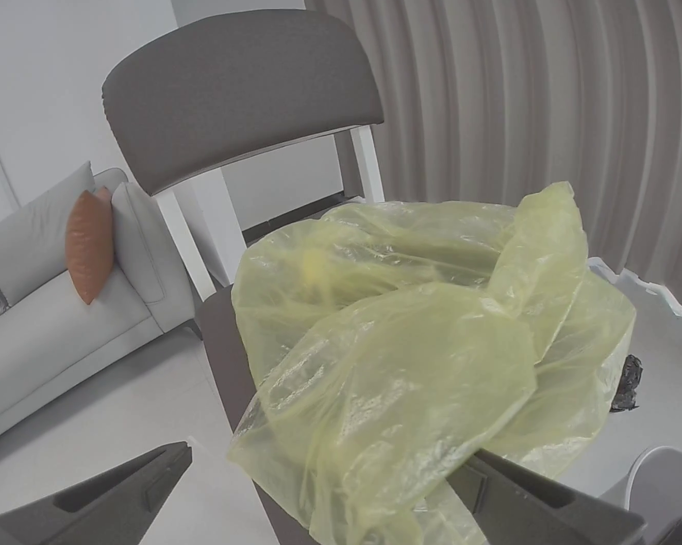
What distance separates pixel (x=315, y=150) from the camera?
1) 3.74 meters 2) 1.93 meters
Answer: 2
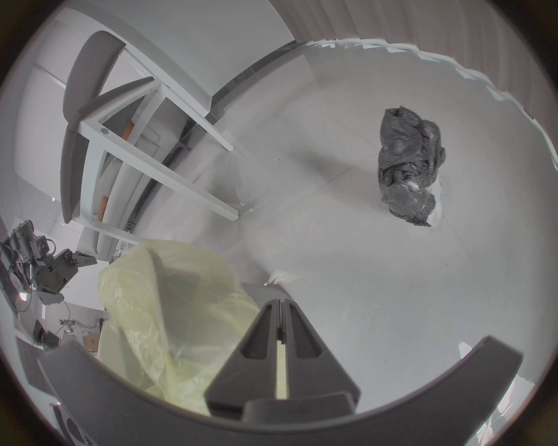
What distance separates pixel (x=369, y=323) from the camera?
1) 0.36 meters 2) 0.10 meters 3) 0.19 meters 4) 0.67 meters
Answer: 3
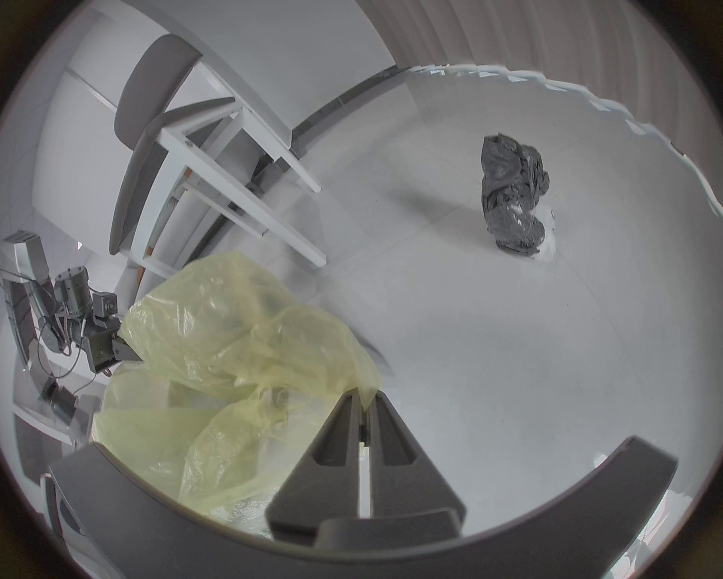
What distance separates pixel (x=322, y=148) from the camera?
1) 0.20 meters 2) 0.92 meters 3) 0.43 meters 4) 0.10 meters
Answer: 2
